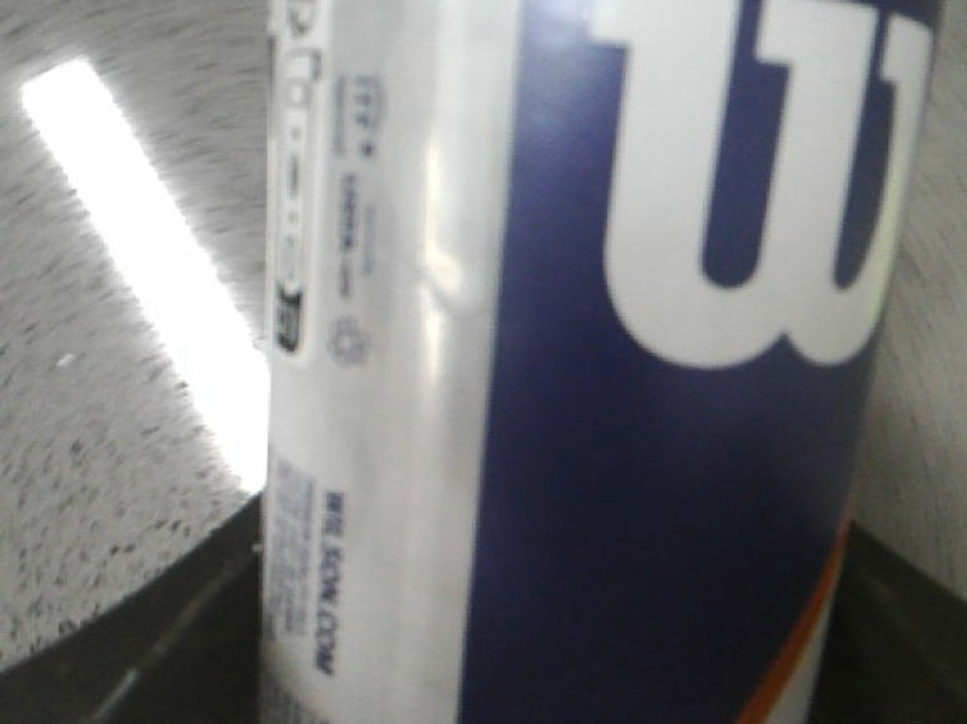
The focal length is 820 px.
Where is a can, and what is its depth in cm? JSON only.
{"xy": [589, 181], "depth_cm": 6.2}
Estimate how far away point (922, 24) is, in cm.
7.1
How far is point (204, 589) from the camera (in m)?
0.073
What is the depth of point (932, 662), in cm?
6.6
